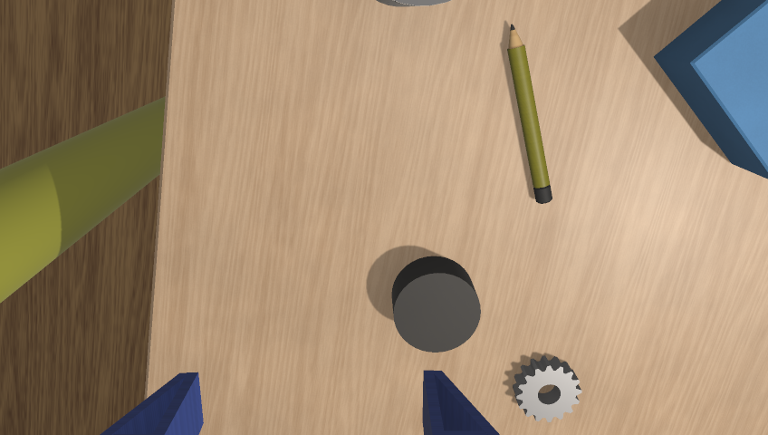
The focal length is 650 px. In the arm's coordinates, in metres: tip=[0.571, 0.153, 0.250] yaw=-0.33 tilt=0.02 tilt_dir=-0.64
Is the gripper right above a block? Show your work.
Block: at (726, 78)
Going straight down, the gripper lands at: (349, 118)
Error right in the picture ≈ 0.174 m
Error up in the picture ≈ 0.025 m
Picture right, in the arm's axes = (cos(yaw), sin(yaw)) = (cos(-0.33), sin(-0.33)) = (0.946, -0.324)
Picture up, in the arm's axes = (-sin(yaw), cos(yaw)) = (0.324, 0.946)
Move = error right · picture right + error up · picture up = 0.174 · (0.946, -0.324) + 0.025 · (0.324, 0.946) = (0.173, -0.033) m
Target = tip + move = (0.571, 0.153) + (0.173, -0.033) = (0.744, 0.120) m
Length of the move = √(0.173² + (-0.033)²) = 0.176 m
Lined up (within 0.02 m)? 0.176 ≥ 0.02, so no
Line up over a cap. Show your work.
Cap: at (435, 304)
Going straight down, the gripper lands at: (349, 118)
Error right in the picture ≈ 0.044 m
Error up in the picture ≈ -0.096 m
Picture right, in the arm's axes = (cos(yaw), sin(yaw)) = (cos(-0.33), sin(-0.33)) = (0.946, -0.324)
Picture up, in the arm's axes = (-sin(yaw), cos(yaw)) = (0.324, 0.946)
Move = error right · picture right + error up · picture up = 0.044 · (0.946, -0.324) + (-0.096) · (0.324, 0.946) = (0.011, -0.105) m
Target = tip + move = (0.571, 0.153) + (0.011, -0.105) = (0.582, 0.048) m
Length of the move = √(0.011² + (-0.105)²) = 0.106 m
Lined up before moving (within 0.02 m)? 0.106 ≥ 0.02, so no
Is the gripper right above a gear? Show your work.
Gear: at (549, 400)
Going straight down, the gripper lands at: (349, 118)
Error right in the picture ≈ 0.117 m
Error up in the picture ≈ -0.168 m
Picture right, in the arm's axes = (cos(yaw), sin(yaw)) = (cos(-0.33), sin(-0.33)) = (0.946, -0.324)
Picture up, in the arm's axes = (-sin(yaw), cos(yaw)) = (0.324, 0.946)
Move = error right · picture right + error up · picture up = 0.117 · (0.946, -0.324) + (-0.168) · (0.324, 0.946) = (0.056, -0.197) m
Target = tip + move = (0.571, 0.153) + (0.056, -0.197) = (0.627, -0.044) m
Length of the move = √(0.056² + (-0.197)²) = 0.205 m
Lined up (within 0.02 m)? 0.205 ≥ 0.02, so no
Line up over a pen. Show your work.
Pen: at (529, 118)
Going straight down, the gripper lands at: (349, 118)
Error right in the picture ≈ 0.093 m
Error up in the picture ≈ 0.001 m
Picture right, in the arm's axes = (cos(yaw), sin(yaw)) = (cos(-0.33), sin(-0.33)) = (0.946, -0.324)
Picture up, in the arm's axes = (-sin(yaw), cos(yaw)) = (0.324, 0.946)
Move = error right · picture right + error up · picture up = 0.093 · (0.946, -0.324) + 0.001 · (0.324, 0.946) = (0.088, -0.029) m
Target = tip + move = (0.571, 0.153) + (0.088, -0.029) = (0.659, 0.124) m
Length of the move = √(0.088² + (-0.029)²) = 0.093 m
Lined up before moving (within 0.02 m)? 0.093 ≥ 0.02, so no
